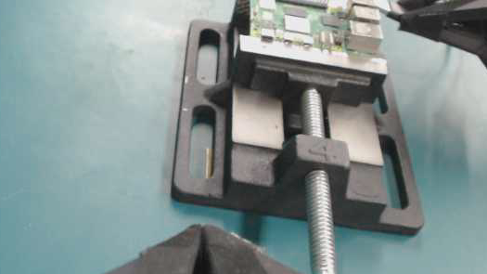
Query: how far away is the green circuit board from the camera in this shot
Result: ~0.42m
